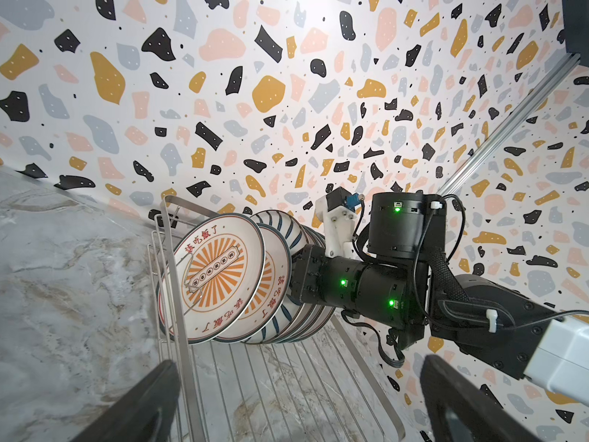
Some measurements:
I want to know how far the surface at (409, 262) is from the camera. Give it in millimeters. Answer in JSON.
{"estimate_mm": 231}
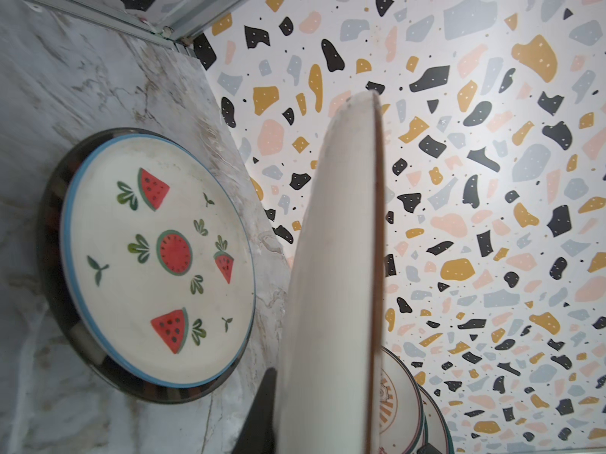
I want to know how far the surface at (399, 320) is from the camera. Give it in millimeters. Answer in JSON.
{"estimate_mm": 618}
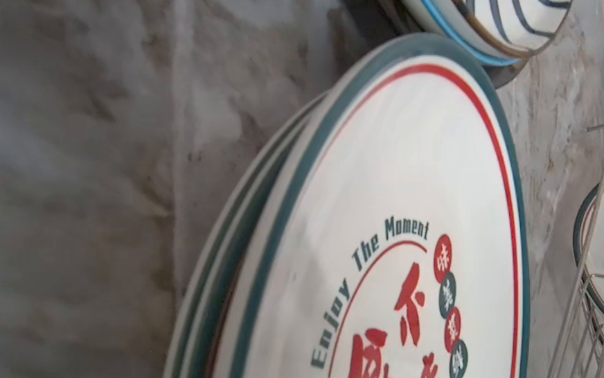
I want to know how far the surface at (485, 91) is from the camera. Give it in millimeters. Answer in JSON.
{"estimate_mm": 169}
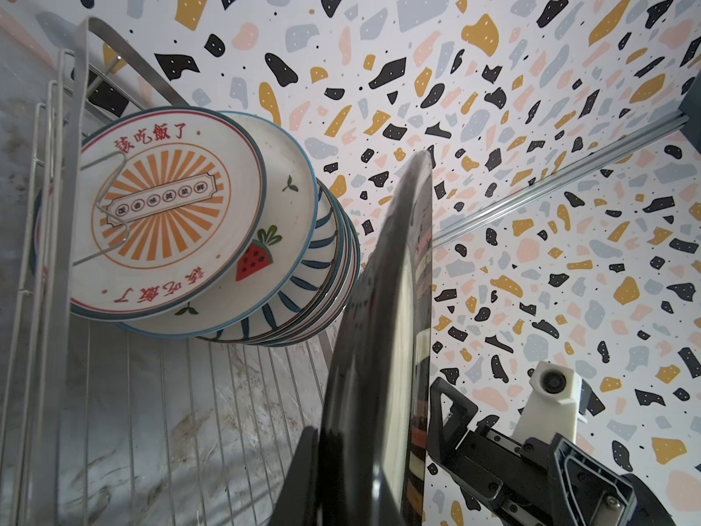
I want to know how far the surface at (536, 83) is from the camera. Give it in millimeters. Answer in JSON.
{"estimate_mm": 570}
